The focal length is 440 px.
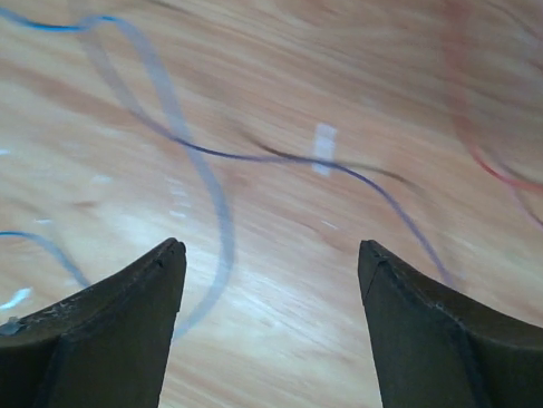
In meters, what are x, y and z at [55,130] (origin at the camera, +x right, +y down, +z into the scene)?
(-0.138, -0.047, 0.274)

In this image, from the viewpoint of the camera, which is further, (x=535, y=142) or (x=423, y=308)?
(x=535, y=142)

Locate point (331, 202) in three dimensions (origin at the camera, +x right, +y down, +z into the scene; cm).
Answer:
(3.2, -0.1, 23.3)

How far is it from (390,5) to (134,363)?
19.1 cm

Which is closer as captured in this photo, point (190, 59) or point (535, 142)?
point (535, 142)

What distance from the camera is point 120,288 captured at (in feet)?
0.321

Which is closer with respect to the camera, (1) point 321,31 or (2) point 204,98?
(1) point 321,31

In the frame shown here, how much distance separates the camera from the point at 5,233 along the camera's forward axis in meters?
0.305

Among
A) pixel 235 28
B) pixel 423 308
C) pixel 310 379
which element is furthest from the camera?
pixel 310 379

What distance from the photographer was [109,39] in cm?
24.9

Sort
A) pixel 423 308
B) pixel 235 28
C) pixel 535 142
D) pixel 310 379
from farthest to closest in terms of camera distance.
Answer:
1. pixel 310 379
2. pixel 235 28
3. pixel 535 142
4. pixel 423 308

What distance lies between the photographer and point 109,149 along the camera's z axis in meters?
0.265

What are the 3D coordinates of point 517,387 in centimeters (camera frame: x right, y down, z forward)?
(3.3, 2.4, 5.7)

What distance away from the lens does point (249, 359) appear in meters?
0.269

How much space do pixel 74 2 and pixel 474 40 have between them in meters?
0.221

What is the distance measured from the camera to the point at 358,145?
0.730 feet

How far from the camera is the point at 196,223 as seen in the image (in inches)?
10.20

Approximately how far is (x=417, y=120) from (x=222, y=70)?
0.106 metres

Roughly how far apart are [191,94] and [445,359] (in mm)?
202

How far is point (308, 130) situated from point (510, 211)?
0.107 m

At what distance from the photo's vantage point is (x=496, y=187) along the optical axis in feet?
0.683

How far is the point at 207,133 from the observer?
0.802 feet

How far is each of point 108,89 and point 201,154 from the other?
7.0 centimetres
